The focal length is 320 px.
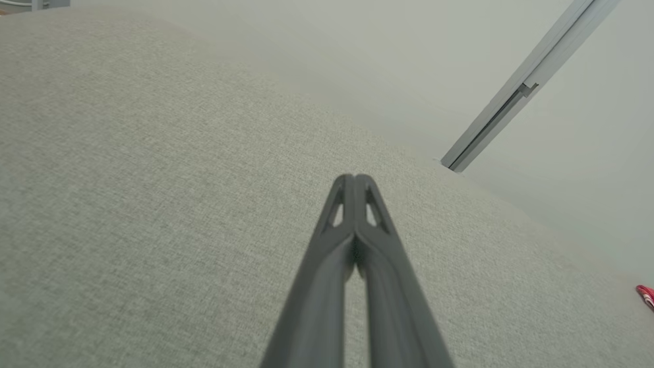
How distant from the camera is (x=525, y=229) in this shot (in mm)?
423

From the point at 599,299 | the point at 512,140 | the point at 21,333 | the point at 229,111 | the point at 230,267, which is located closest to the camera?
the point at 21,333

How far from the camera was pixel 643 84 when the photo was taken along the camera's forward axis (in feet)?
1.852

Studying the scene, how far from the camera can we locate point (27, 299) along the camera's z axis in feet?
0.525

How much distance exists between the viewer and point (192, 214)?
22.4 centimetres

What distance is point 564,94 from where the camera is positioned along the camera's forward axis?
0.618 m

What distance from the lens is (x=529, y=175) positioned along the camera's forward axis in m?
0.740

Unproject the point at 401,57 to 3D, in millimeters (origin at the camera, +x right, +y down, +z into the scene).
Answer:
(158, -268, 660)

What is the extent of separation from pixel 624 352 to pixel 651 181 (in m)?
0.603

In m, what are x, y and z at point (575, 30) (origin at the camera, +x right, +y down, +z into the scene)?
(0.476, -0.294, 0.549)

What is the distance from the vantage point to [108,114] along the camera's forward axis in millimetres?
259

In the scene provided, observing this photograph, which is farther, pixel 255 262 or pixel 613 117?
pixel 613 117

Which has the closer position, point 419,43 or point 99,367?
point 99,367

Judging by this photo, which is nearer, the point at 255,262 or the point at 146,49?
the point at 255,262

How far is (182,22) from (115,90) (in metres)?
0.558

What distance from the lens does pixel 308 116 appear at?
39.5cm

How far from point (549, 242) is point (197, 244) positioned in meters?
0.450

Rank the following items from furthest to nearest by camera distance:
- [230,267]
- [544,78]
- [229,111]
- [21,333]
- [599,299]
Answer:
[544,78], [599,299], [229,111], [230,267], [21,333]

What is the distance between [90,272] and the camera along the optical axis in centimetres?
17.8

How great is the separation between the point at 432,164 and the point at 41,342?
1.380 ft

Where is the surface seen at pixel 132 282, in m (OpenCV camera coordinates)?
(-0.101, 0.051, 0.182)

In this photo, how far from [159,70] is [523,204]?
2.728ft

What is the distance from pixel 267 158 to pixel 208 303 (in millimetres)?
139
